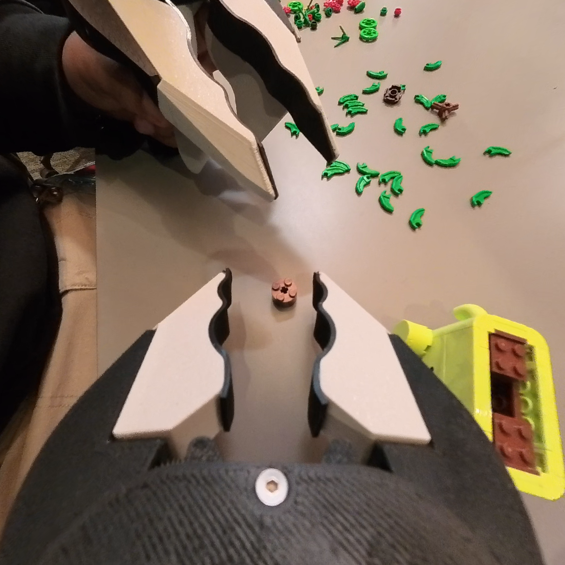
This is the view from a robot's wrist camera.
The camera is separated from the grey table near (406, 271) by 18.2 centimeters.
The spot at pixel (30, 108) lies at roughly 20.1 centimeters from the camera.
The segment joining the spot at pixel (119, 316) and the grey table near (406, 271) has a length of 18.7 centimeters.
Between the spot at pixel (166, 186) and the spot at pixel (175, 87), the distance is 11.4 centimeters.
